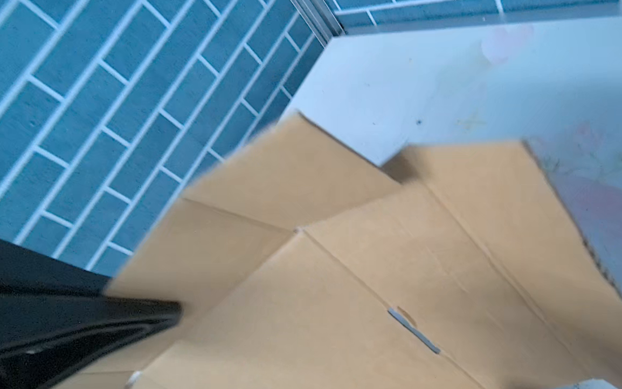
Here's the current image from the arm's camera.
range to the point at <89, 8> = 506 mm.
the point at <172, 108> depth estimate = 577 mm.
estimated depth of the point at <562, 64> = 316 mm.
